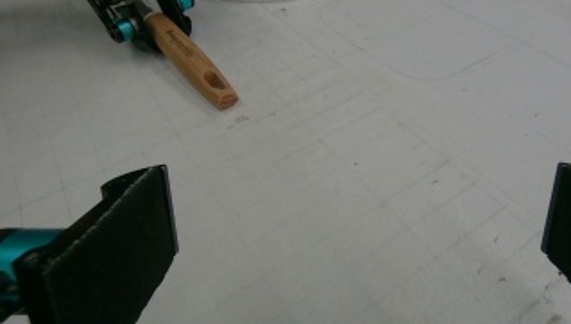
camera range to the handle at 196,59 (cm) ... 28.1
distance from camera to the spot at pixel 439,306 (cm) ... 16.2
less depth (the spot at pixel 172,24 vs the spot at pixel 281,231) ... spot at pixel 281,231
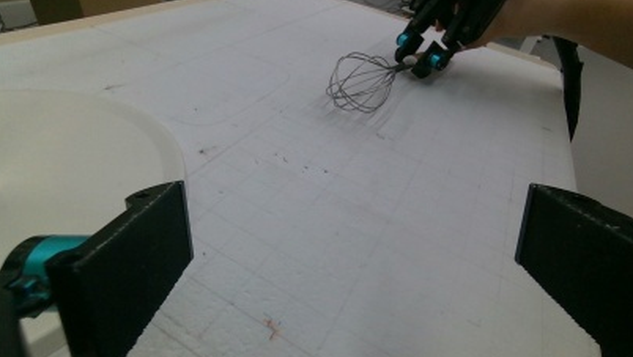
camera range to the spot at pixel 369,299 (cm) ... 17.6
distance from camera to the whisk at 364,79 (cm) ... 38.4
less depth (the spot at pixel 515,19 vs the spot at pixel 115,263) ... spot at pixel 115,263
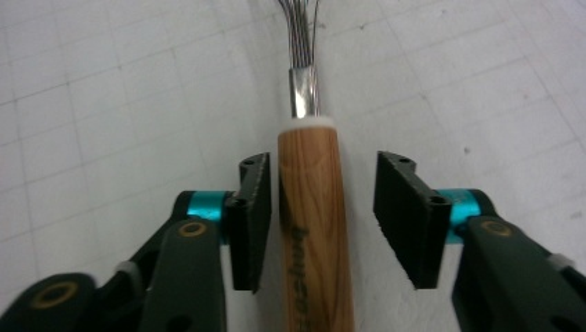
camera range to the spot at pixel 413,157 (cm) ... 11.9
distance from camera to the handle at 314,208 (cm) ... 8.4
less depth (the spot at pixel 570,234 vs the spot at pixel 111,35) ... spot at pixel 570,234
